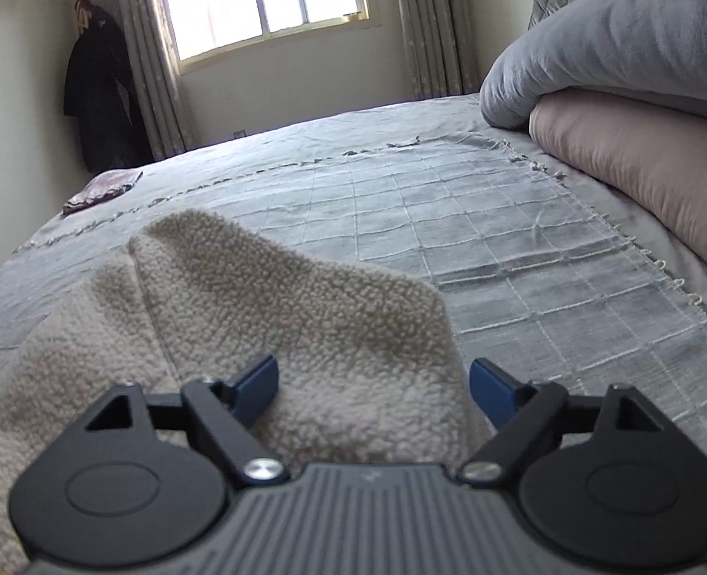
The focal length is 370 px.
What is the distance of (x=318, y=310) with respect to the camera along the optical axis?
0.554ft

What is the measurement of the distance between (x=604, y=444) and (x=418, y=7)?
2434 millimetres

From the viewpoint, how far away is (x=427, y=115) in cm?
105.4

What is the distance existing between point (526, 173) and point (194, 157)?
1173 mm

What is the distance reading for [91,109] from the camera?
1.683m

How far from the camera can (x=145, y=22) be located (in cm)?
161.3

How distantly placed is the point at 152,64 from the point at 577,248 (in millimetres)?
2503

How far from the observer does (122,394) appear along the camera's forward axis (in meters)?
0.072

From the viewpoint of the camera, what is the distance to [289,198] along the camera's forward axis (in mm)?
623

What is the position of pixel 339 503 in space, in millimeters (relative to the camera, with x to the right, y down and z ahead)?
(-3, 35, 52)

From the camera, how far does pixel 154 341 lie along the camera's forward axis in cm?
14.2

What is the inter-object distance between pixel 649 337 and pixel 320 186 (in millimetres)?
561

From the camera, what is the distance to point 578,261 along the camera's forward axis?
0.323m

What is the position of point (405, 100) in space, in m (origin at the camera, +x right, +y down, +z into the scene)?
(0.330, -1.209, 2.183)

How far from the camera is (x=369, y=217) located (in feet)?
1.632

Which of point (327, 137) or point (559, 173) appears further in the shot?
point (327, 137)

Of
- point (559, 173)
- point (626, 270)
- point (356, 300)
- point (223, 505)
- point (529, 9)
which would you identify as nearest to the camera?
point (223, 505)

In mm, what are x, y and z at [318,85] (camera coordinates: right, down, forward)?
(-237, -1290, 2136)

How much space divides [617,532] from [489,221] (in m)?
0.422

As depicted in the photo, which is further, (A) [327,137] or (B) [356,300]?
(A) [327,137]

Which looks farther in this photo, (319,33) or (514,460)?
(319,33)

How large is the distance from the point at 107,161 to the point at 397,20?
2.073 meters

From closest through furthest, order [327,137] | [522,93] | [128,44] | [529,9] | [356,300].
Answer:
1. [356,300]
2. [522,93]
3. [327,137]
4. [529,9]
5. [128,44]
